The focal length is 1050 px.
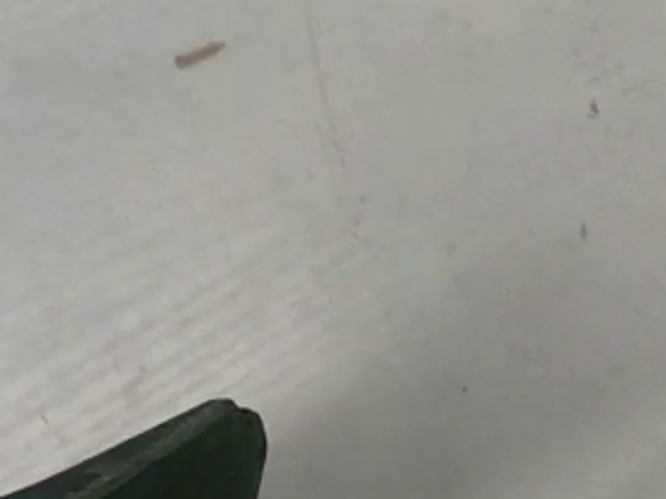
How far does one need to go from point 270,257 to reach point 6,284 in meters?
0.058

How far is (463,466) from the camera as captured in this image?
25.9 cm

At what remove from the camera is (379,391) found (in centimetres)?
26.1

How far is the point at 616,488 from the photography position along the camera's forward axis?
261mm

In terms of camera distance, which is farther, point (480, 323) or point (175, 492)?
point (480, 323)

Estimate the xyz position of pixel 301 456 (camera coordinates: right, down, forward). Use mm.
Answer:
(-7, 50, 257)

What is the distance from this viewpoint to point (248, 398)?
25.9cm

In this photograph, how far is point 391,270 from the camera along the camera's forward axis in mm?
267

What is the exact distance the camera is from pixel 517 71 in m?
0.279

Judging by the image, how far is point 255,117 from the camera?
27.1 centimetres

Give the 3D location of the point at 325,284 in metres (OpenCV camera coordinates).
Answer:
(-0.001, 0.009, 0.265)

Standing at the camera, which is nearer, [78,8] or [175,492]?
[175,492]

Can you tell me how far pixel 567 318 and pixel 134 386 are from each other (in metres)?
0.106

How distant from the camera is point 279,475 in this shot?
10.08 inches

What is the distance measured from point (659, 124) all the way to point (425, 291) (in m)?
0.081

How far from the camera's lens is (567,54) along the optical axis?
28.1cm

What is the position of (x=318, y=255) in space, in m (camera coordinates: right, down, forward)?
(-0.002, 0.002, 0.266)

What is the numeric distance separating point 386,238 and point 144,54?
0.072 m

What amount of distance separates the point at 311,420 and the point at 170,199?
6.2cm

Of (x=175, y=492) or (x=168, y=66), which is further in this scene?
(x=168, y=66)

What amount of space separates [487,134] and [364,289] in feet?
0.172
